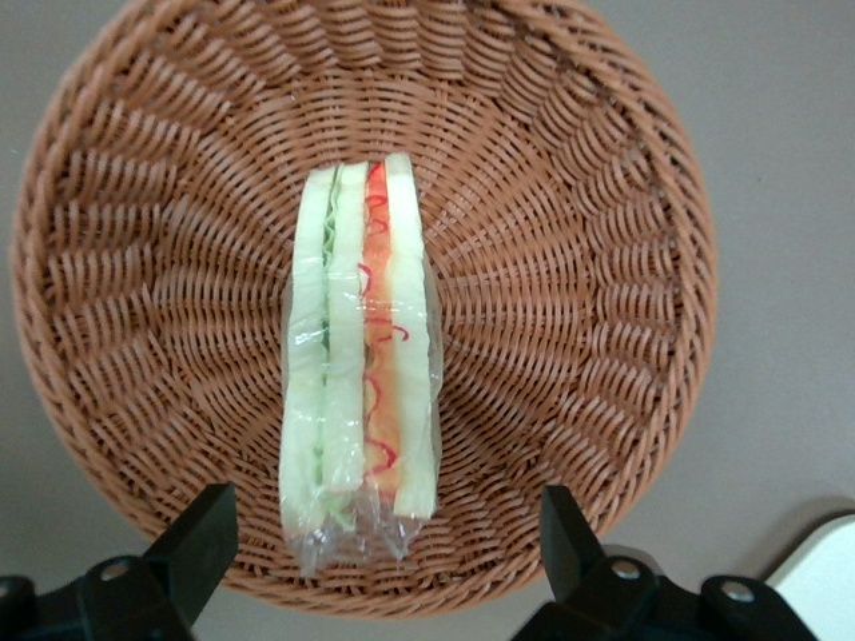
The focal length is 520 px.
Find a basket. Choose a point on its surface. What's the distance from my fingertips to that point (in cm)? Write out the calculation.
Where the fingertips would meet: pixel (392, 493), depth ~ 16.3 cm
Basket: pixel (182, 136), depth ~ 23.3 cm
Forward = object depth - fingertip depth = 23.3 - 16.3 = 7.0 cm
Right of the fingertips ~ -10.0 cm
Down from the fingertips ~ -13.9 cm
Straight-line distance = sqrt(forward**2 + right**2 + down**2) = sqrt(7.0**2 + (-10.0)**2 + (-13.9)**2) = 18.5 cm
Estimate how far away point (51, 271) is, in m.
0.218
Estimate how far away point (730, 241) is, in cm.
26.5
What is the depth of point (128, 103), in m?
0.209
